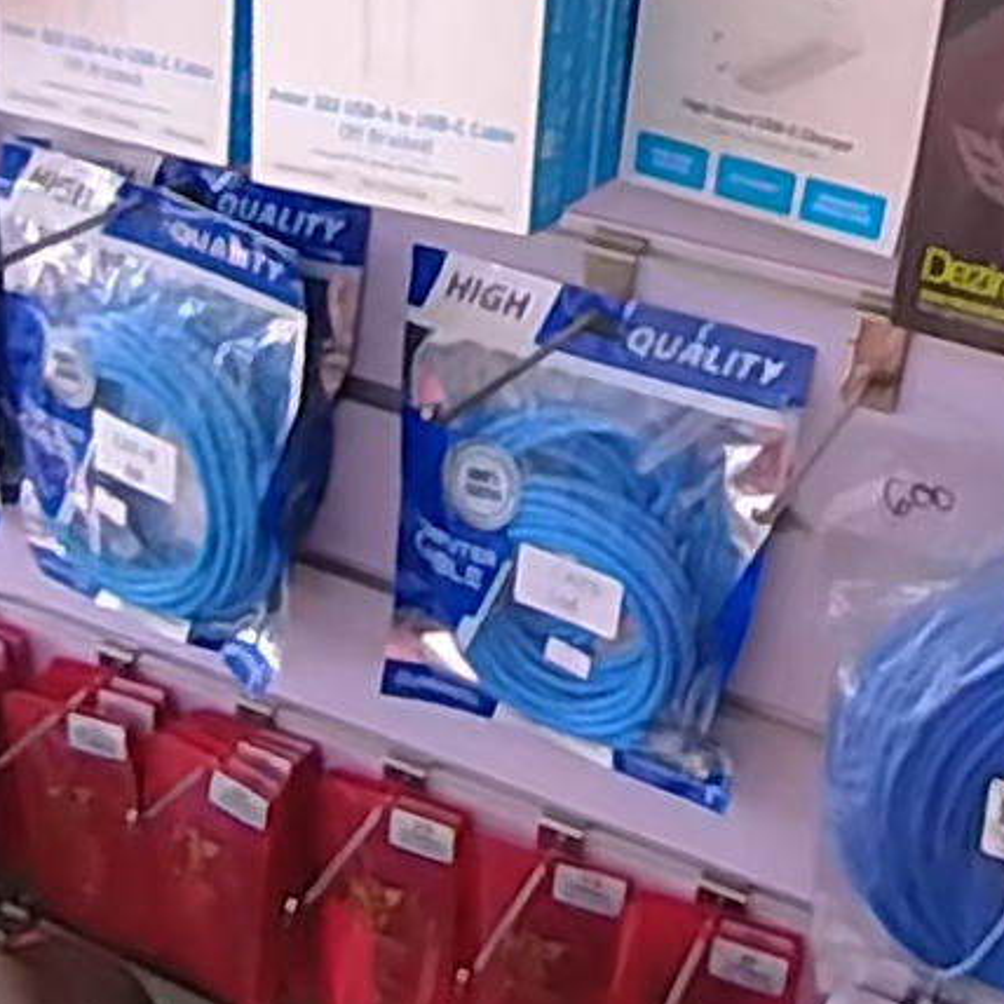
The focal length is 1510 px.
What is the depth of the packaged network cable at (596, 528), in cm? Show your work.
Edges: (626, 298), (541, 733)
Actual size ≈ 19.2 cm
Apparent size = √((626 − 541)² + (733 − 298)²) = 443 px
Depth = focal length × actual size ÷ apparent size = 1510 × 19.2 ÷ 443 = 65.4 cm
